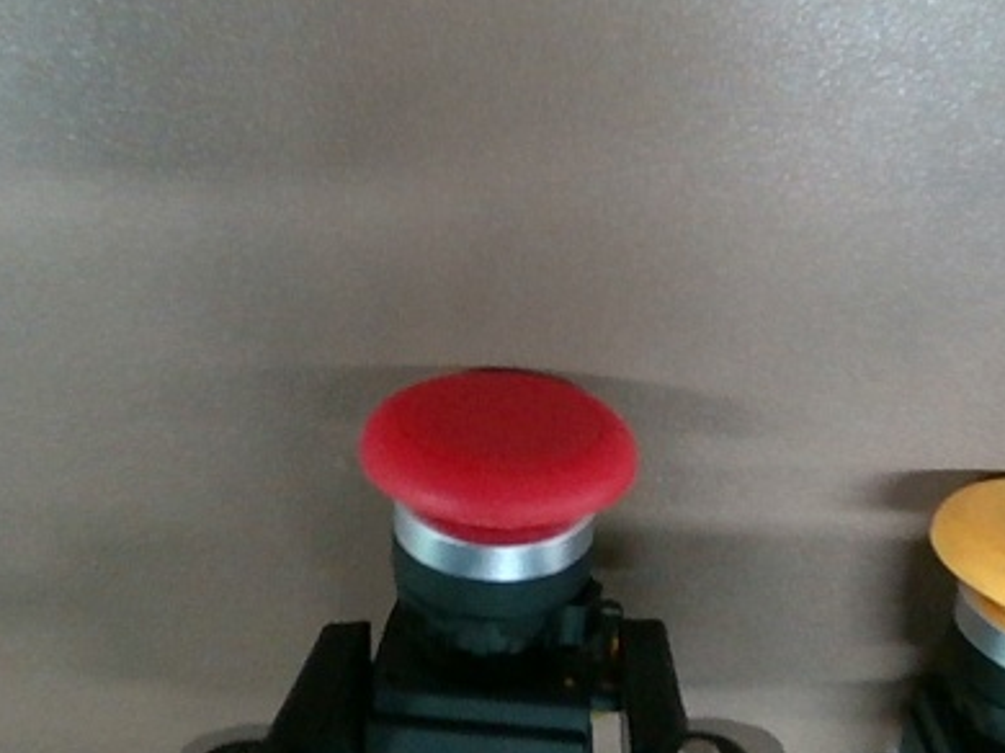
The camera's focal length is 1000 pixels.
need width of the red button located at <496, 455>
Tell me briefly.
About 1.5 inches.

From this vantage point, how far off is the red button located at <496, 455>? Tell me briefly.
Maybe 5.2 inches.

